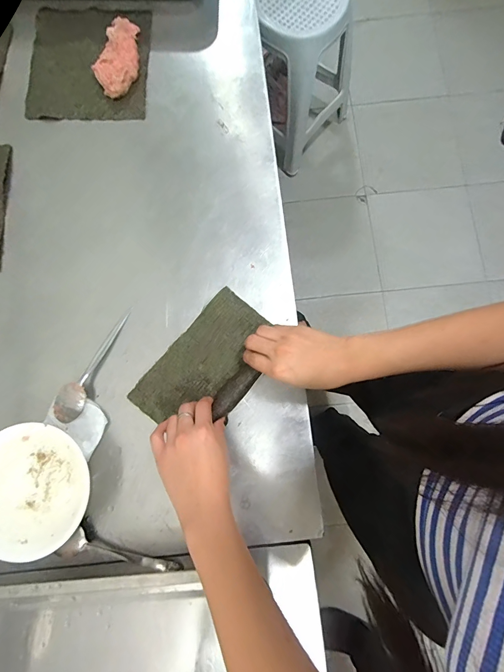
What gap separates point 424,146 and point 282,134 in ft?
1.867

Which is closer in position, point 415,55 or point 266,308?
point 266,308

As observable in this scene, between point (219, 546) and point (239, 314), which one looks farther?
point (239, 314)

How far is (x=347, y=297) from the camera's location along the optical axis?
1270mm

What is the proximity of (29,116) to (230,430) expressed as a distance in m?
0.546

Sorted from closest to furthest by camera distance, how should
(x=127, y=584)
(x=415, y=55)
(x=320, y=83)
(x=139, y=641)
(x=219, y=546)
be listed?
(x=219, y=546) → (x=127, y=584) → (x=139, y=641) → (x=320, y=83) → (x=415, y=55)

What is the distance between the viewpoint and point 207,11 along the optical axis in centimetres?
55.4

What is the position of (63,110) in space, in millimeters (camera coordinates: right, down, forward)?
(-281, -335, 516)

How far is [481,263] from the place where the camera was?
1323mm

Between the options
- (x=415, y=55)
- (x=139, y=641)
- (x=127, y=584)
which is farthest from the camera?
(x=415, y=55)

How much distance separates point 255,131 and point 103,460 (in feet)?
1.658

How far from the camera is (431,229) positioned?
1.343 metres

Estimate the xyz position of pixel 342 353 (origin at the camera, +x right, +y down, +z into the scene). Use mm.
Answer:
(97, 19, 370)

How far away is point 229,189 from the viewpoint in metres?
0.504

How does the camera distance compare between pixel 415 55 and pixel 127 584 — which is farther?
pixel 415 55

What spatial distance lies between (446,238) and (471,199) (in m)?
0.184

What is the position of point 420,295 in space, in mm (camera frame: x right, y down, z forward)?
(617, -145, 1268)

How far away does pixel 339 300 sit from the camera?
4.165ft

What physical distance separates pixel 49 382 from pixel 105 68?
0.451m

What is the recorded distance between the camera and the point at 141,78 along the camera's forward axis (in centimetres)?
51.9

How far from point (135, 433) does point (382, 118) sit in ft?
4.738

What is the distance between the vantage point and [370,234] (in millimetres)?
1319

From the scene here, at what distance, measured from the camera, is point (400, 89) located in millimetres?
1577
